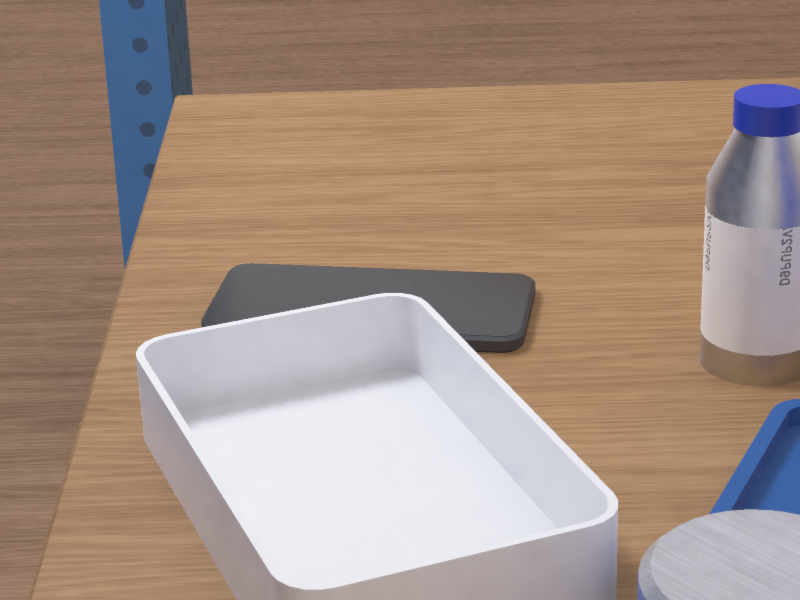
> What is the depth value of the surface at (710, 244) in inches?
34.0
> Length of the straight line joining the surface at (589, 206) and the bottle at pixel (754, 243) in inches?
8.8
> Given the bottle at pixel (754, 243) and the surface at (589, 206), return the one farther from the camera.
surface at (589, 206)
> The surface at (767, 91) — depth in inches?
33.4
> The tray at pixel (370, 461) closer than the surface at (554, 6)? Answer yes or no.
yes
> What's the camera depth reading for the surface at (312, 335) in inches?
34.3
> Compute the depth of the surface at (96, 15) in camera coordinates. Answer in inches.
141.3
